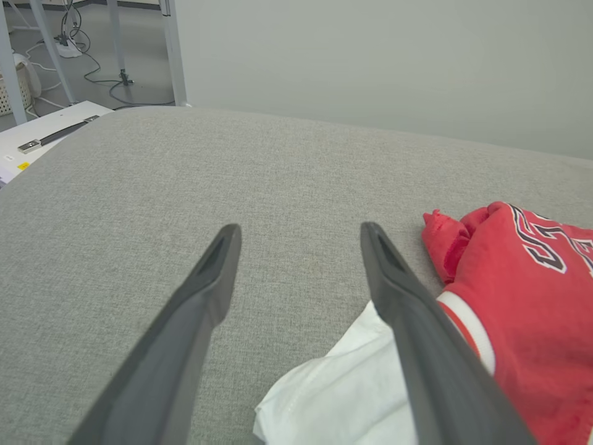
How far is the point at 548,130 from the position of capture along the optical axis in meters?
0.597

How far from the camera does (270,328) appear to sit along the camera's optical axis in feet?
0.628

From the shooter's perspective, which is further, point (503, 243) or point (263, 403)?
point (503, 243)

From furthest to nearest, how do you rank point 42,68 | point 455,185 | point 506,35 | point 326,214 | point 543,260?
point 42,68 > point 506,35 > point 455,185 > point 326,214 > point 543,260

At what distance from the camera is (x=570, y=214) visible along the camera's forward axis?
12.26 inches

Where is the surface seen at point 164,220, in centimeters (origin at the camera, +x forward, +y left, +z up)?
(24.3, 10.8, 0.2)

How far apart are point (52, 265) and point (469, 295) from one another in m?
0.267

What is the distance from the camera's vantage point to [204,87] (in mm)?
626

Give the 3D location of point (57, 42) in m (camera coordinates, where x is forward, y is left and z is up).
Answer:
(1.444, 1.234, 0.931)

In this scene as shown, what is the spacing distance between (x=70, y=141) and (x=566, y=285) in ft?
1.542

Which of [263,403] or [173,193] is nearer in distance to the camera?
[263,403]

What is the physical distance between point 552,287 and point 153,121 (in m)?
0.417

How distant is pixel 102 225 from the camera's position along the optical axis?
235 millimetres

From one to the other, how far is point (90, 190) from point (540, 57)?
71.3 centimetres

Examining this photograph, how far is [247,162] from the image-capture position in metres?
0.310

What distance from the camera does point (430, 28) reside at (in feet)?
1.659

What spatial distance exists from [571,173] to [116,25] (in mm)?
1521

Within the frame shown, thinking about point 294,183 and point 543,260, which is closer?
point 543,260

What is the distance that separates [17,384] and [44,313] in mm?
42

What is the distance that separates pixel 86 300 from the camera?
0.189 metres

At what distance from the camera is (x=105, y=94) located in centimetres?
112.6

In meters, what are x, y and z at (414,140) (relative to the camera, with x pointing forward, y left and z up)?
(0.408, -0.159, 0.111)

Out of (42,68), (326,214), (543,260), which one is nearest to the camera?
(543,260)
